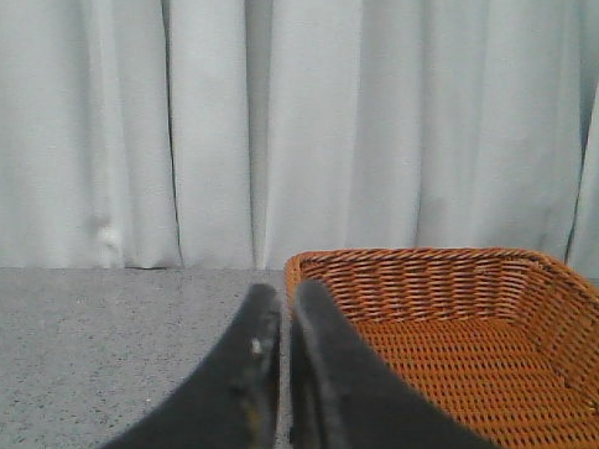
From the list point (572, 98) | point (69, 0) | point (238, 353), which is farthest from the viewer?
point (572, 98)

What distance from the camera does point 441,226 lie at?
0.689m

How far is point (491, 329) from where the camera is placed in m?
0.537

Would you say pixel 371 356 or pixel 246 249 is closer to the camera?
pixel 371 356

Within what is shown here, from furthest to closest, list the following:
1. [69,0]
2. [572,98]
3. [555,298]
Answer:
[572,98]
[69,0]
[555,298]

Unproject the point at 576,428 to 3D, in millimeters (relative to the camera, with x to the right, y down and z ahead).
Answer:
(179, 131, 414)

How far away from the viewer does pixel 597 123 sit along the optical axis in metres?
0.633

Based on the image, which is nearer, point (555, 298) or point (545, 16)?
point (555, 298)

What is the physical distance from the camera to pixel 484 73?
0.617m

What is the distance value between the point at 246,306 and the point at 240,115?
0.530 m

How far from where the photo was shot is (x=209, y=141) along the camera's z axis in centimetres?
62.1

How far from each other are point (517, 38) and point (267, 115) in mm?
258

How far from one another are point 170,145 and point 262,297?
549 mm

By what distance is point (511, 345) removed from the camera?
51.4 cm

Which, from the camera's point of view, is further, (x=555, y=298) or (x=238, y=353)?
(x=555, y=298)

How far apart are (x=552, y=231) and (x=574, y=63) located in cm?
17.7

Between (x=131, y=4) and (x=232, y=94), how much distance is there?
0.128m

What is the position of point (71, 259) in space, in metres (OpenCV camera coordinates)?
(-0.252, 0.038, 0.675)

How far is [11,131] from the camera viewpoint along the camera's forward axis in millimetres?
621

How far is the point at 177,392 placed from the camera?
0.073 m

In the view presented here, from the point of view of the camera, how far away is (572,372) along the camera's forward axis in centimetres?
46.4

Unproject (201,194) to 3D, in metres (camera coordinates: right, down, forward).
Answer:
(-0.104, -0.031, 0.643)
